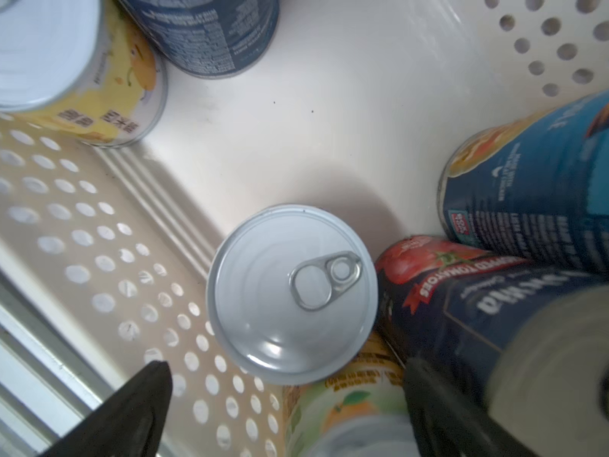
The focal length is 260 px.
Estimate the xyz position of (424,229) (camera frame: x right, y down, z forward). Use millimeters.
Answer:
(80, 1, 178)

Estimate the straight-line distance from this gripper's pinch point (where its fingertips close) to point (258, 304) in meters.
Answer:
0.030

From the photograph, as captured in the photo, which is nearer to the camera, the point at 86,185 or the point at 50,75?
the point at 50,75

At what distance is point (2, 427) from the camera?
16.5 cm

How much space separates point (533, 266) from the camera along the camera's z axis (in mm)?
104

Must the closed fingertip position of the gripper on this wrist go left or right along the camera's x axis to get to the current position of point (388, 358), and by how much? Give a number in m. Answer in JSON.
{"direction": "right", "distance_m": 0.046}

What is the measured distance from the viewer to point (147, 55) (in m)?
0.131

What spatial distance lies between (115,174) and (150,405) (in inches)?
5.31

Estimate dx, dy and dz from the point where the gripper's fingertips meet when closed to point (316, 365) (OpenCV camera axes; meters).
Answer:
(0.011, 0.007, 0.020)

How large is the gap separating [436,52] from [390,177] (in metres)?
0.077

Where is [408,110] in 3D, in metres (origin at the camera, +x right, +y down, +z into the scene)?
(0.066, -0.071, 0.169)

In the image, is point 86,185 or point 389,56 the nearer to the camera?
point 86,185

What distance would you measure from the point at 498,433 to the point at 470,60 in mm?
188

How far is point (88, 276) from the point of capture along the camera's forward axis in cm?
10.2

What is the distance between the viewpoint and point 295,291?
0.371 ft

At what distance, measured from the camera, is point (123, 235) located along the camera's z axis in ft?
0.443

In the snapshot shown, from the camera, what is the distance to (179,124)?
158 millimetres

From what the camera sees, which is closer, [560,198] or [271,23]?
[560,198]

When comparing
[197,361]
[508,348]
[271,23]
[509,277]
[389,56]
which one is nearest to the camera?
[508,348]

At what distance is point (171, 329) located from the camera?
0.400 feet

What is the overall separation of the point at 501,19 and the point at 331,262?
0.163m

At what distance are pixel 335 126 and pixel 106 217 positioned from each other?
0.143 metres

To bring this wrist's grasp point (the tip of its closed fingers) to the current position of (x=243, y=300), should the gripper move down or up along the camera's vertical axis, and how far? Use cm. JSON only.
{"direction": "up", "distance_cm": 2.1}

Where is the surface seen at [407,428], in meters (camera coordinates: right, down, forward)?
(0.036, 0.066, 0.093)

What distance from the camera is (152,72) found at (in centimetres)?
13.8

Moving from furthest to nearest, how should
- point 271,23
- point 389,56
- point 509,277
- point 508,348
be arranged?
point 389,56 → point 271,23 → point 509,277 → point 508,348

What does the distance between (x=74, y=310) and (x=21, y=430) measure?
6.81 inches
